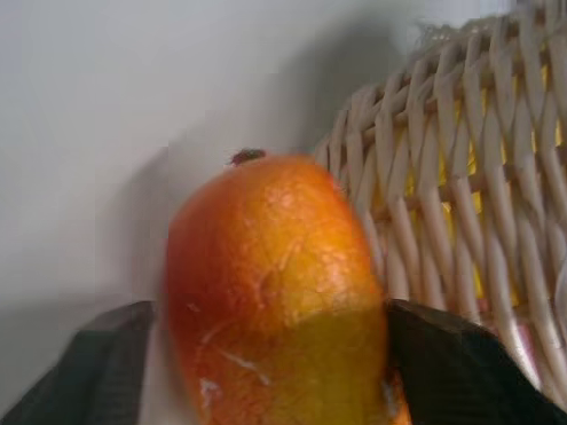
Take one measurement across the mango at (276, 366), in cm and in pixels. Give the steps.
Physical size ≈ 4.2 cm
Edge pixels: (184, 388), (386, 342)
Size in pixels = sqrt((386 - 184)^2 + (388 - 342)^2) = 207 px
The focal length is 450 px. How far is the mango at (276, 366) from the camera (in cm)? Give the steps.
Depth = focal length * physical size / size in pixels = 450 * 4.2 / 207 = 9.1 cm
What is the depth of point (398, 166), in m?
0.12
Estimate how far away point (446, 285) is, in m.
0.11
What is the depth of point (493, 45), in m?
0.12
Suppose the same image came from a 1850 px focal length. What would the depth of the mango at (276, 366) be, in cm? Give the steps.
Depth = focal length * physical size / size in pixels = 1850 * 4.2 / 207 = 37.5 cm
